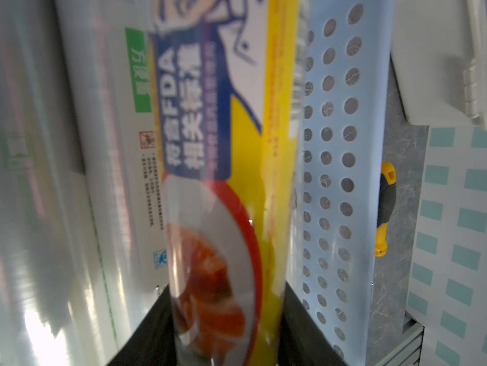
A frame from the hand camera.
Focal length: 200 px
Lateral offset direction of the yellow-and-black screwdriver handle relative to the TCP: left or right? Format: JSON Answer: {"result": "right"}
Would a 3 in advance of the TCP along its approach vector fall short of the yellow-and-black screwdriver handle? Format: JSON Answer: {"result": true}
